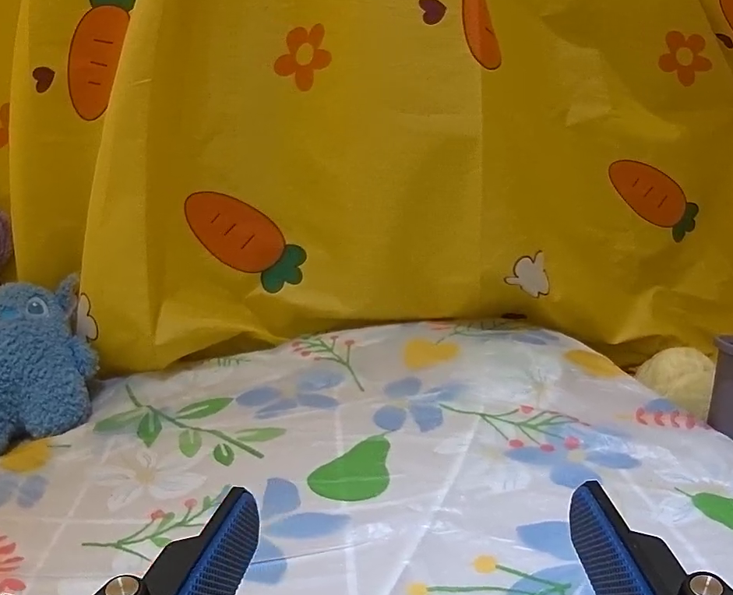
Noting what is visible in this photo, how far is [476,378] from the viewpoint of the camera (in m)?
0.454

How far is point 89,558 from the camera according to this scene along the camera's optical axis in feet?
0.774

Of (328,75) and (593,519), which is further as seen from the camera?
(328,75)

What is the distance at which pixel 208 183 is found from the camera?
1.749 ft

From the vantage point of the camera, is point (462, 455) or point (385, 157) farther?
point (385, 157)

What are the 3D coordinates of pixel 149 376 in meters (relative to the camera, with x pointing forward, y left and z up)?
(0.499, 0.251, -0.082)

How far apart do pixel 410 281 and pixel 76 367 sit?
0.395 metres

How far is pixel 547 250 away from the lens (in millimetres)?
545

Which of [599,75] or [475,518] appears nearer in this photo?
[475,518]

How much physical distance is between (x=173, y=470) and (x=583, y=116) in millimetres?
634

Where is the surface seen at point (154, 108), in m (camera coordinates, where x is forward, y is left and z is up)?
(0.425, 0.217, 0.199)

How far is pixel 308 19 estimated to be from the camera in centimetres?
49.6

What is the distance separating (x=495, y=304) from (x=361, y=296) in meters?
0.165

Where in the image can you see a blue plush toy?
(15, 373)

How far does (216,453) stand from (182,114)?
37.7 centimetres

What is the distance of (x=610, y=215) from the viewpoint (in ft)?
1.954

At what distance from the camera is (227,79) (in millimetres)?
511

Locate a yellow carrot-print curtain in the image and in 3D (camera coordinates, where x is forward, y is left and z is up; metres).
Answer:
(421, 107), at (0.467, -0.052, 0.200)

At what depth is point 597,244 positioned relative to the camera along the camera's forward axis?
0.597 metres
